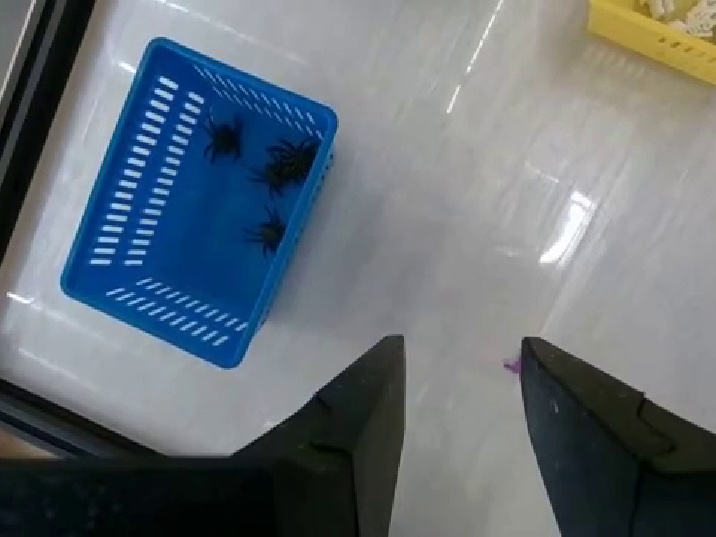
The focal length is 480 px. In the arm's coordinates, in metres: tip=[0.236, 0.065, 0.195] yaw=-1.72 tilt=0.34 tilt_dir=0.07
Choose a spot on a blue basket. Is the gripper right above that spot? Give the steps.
Blue basket: at (194, 224)
Spot straight below the gripper: (461, 297)
Gap right in the image ≈ -0.174 m
Gap up in the image ≈ 0.048 m
Image right, in the arm's axes = (cos(yaw), sin(yaw)) = (cos(-1.72), sin(-1.72)) = (-0.149, -0.989)
Image up, in the arm's axes = (-sin(yaw), cos(yaw)) = (0.989, -0.149)
Move = gap right × image right + gap up × image up = -0.174 × (-0.149, -0.989) + 0.048 × (0.989, -0.149) = (0.073, 0.165) m
Target = tip + move = (0.236, 0.065) + (0.073, 0.165) = (0.309, 0.230) m
Distance to move = √(0.073² + 0.165²) = 0.180 m
Lined up (within 0.02 m)? 0.180 ≥ 0.02, so no
